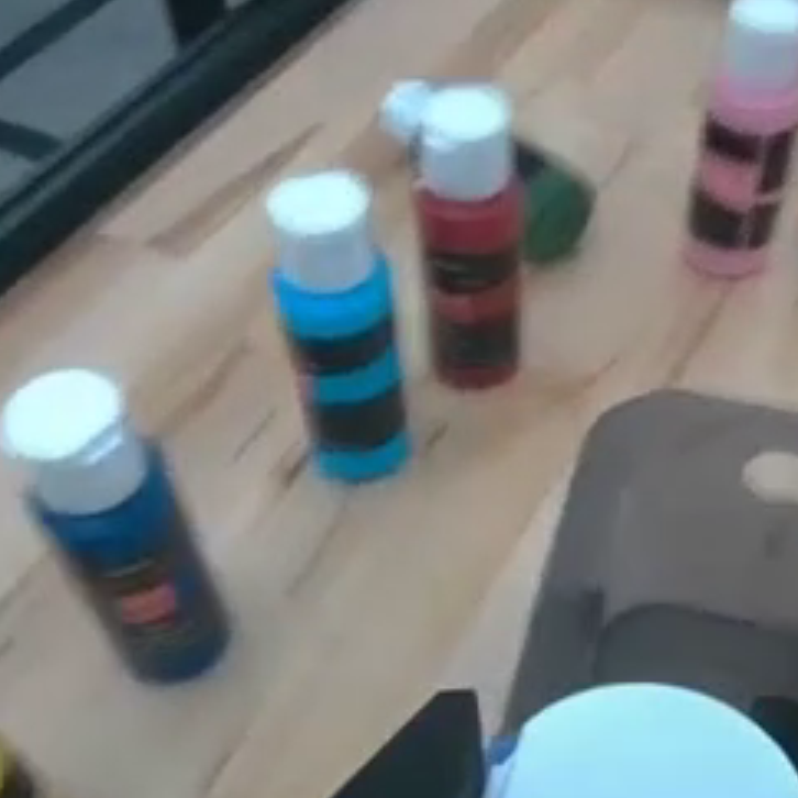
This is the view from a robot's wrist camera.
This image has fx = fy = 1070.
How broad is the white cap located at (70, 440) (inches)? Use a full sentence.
From the image, the width of the white cap located at (70, 440) is estimated at 0.9 inches.
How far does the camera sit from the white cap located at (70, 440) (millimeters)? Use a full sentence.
The white cap located at (70, 440) sits 234 millimeters from the camera.
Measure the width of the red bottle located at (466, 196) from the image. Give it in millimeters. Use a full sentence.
The red bottle located at (466, 196) measures 29 millimeters across.
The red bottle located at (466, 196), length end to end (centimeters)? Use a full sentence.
The length of the red bottle located at (466, 196) is about 9.9 centimeters.
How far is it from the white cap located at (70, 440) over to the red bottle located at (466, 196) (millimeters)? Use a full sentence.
The red bottle located at (466, 196) lies at a distance from the white cap located at (70, 440) of about 139 millimeters.
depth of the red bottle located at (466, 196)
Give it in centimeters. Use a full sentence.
From where the picture was taken, the red bottle located at (466, 196) is about 31.5 centimeters away.
